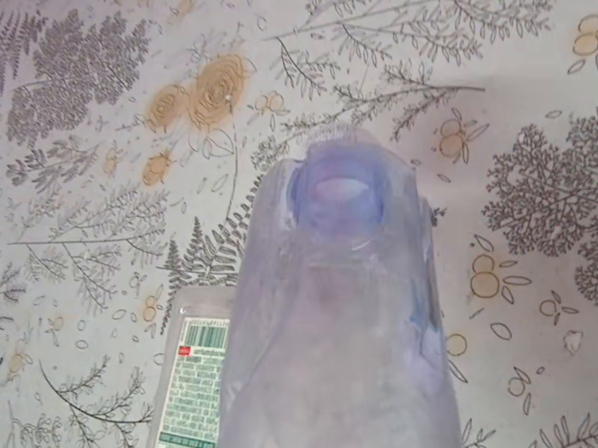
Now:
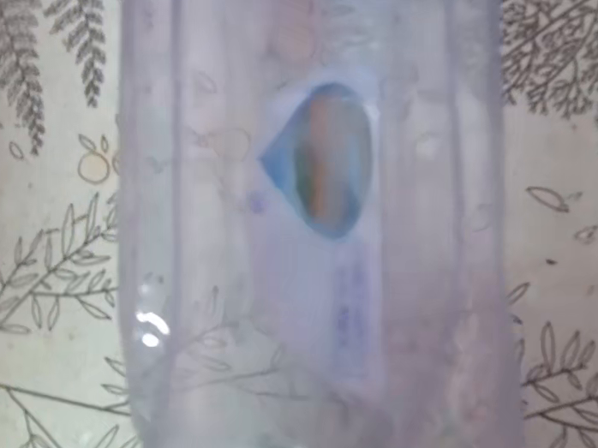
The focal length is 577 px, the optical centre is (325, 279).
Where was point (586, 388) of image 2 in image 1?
out of view
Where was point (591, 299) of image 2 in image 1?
out of view
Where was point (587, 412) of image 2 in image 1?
out of view
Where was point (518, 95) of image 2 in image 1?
out of view
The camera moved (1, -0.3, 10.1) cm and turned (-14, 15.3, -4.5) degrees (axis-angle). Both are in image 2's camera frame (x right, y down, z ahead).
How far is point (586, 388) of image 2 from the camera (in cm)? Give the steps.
Same point in image 1: out of view, so can't triangulate
Estimated depth: about 10.1 cm
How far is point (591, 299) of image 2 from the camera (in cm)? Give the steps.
Same point in image 1: out of view, so can't triangulate
Estimated depth: about 10.2 cm
